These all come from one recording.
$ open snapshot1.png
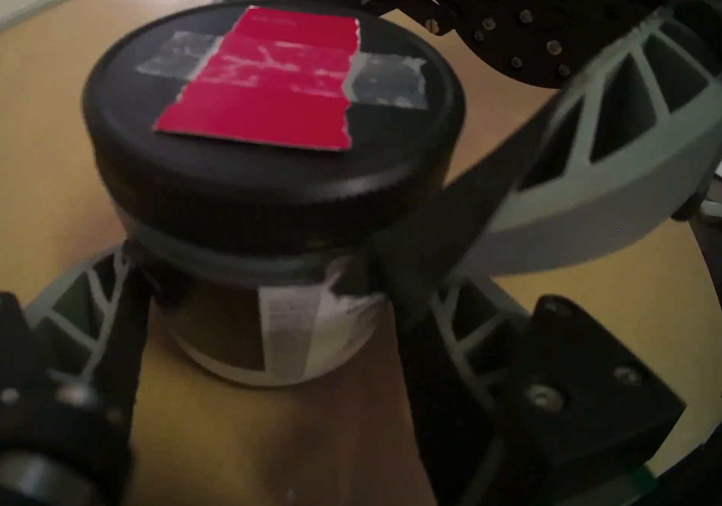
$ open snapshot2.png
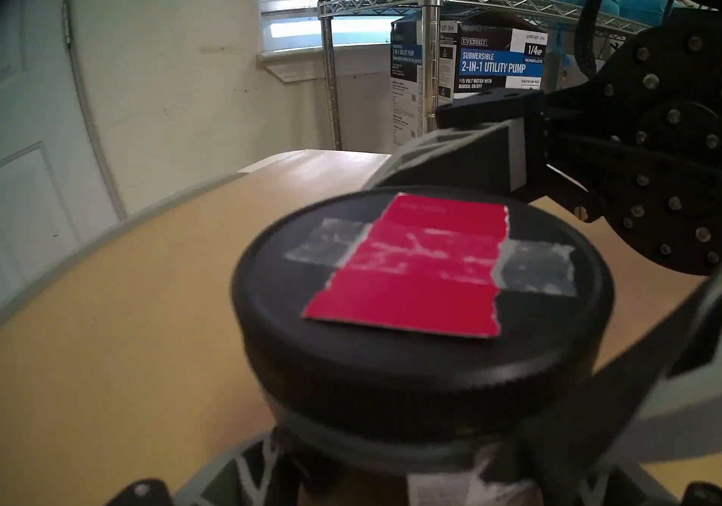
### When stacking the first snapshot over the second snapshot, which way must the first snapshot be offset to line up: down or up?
down

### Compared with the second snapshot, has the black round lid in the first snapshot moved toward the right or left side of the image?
left

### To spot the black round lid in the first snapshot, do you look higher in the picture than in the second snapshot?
yes

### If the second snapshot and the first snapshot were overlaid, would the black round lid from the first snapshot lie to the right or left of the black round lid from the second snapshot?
left

